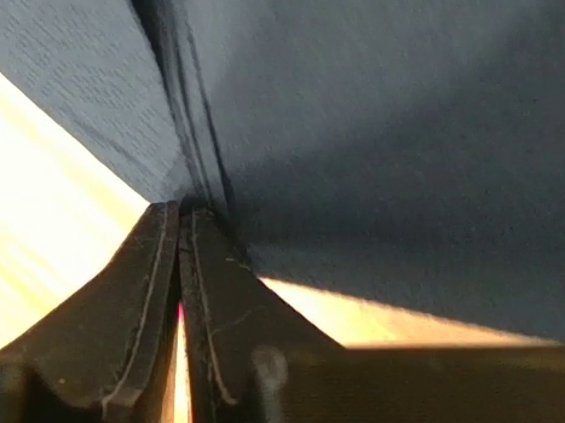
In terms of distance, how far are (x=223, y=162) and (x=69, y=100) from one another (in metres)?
0.035

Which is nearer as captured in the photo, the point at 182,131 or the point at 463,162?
the point at 463,162

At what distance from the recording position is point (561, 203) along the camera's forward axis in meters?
0.108

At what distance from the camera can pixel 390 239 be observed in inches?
5.05

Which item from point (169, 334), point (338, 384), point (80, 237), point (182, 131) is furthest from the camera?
point (80, 237)

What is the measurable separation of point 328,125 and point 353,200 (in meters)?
0.014

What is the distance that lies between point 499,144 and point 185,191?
62mm

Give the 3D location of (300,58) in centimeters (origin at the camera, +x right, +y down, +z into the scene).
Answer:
(0.2, -2.2, 11.4)

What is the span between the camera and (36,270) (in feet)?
0.670

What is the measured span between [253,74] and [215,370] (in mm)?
56

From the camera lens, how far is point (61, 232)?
0.185m

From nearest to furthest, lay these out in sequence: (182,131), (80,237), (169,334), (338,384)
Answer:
(338,384) → (169,334) → (182,131) → (80,237)

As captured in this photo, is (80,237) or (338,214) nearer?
(338,214)

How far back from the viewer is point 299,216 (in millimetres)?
135

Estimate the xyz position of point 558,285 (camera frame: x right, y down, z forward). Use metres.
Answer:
(0.039, 0.010, 0.118)

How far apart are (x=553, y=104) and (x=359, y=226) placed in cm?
4.0

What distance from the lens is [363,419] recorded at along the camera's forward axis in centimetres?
3.4

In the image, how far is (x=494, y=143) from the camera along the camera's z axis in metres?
0.107

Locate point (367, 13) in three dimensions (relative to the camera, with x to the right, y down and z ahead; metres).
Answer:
(0.011, -0.026, 0.103)

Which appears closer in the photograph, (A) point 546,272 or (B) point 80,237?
(A) point 546,272

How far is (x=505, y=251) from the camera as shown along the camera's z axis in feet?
0.388

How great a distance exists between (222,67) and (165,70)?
1.2cm

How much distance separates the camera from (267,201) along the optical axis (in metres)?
0.137
